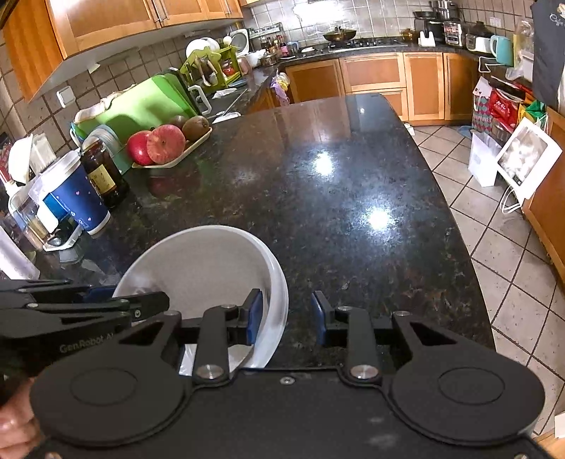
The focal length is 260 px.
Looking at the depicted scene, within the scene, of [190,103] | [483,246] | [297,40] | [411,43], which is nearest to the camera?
[190,103]

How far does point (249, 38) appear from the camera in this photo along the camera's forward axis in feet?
7.224

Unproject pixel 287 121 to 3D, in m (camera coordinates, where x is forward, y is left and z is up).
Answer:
(0.484, 0.003, 0.219)

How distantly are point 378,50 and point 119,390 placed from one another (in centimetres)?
255.3

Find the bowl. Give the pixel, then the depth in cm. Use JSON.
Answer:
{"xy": [208, 265], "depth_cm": 18.5}

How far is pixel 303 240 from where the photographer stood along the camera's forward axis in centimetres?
25.3

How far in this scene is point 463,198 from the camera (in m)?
1.521

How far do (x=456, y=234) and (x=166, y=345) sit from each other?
0.239 meters

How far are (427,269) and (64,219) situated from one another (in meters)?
0.600

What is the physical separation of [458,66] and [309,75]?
1452 mm

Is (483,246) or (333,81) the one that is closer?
(483,246)

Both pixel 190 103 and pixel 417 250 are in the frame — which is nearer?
pixel 417 250

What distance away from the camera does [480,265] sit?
116.0 cm

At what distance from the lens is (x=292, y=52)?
2205mm

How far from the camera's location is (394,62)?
73.36 inches

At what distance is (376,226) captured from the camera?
241mm

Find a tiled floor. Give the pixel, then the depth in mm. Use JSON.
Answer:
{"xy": [494, 219], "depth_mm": 1330}

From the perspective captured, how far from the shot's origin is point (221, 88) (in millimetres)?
1624

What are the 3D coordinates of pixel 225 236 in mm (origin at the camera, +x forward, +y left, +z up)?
(175, 42, -2)
